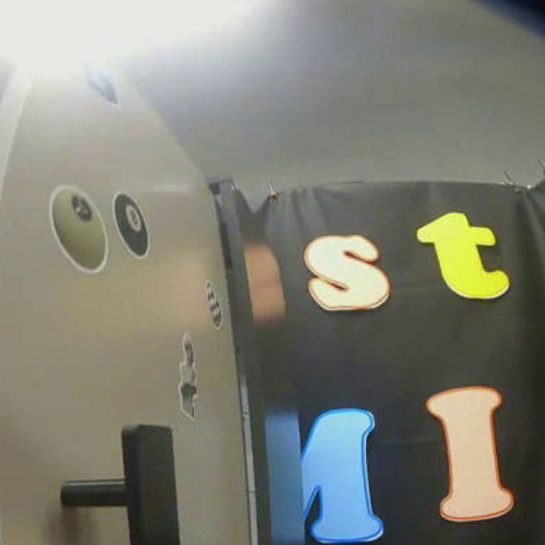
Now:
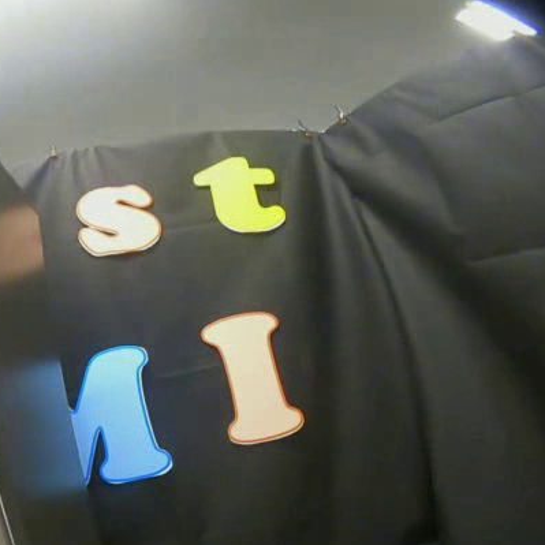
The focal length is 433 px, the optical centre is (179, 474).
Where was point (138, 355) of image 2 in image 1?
[365, 420]
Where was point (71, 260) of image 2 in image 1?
[302, 312]
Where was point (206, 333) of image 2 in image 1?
[432, 404]
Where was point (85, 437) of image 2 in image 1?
[306, 495]
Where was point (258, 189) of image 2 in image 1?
[481, 250]
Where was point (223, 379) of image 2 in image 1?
[443, 452]
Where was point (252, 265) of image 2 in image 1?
[477, 335]
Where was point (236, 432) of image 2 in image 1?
[448, 508]
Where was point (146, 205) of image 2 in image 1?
[373, 259]
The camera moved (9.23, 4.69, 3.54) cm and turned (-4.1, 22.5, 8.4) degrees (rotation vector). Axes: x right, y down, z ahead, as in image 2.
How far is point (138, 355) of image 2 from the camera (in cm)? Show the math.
Match in image 1: (365, 420)
Lens distortion: too large to triangulate
Depth by eye ≈ 78.1 cm
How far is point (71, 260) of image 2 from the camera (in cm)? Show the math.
Match in image 1: (302, 312)
Lens distortion: too large to triangulate
Depth by eye ≈ 77.3 cm
